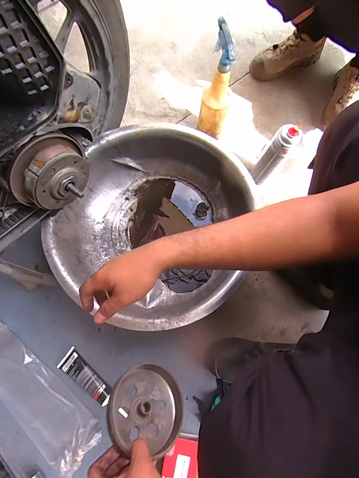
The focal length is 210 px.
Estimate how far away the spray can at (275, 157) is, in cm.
59.5
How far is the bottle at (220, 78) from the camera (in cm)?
56.3
